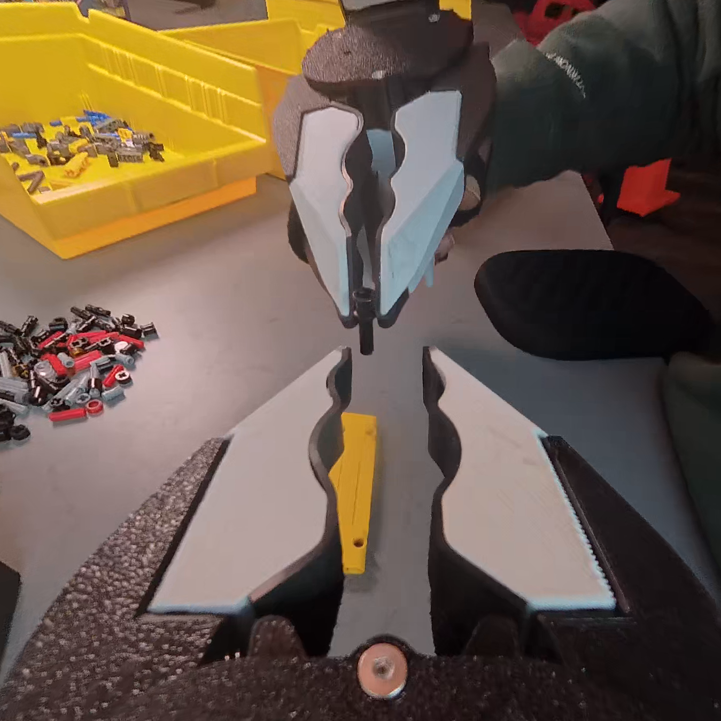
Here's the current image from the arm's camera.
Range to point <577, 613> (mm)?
About 57 millimeters.

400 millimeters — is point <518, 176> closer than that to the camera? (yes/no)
Yes.

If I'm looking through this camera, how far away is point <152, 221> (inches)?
About 15.3 inches.

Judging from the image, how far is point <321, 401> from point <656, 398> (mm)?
About 276 millimeters.

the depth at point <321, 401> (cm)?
About 10.7 centimeters.

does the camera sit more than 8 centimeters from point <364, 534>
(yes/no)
Yes.

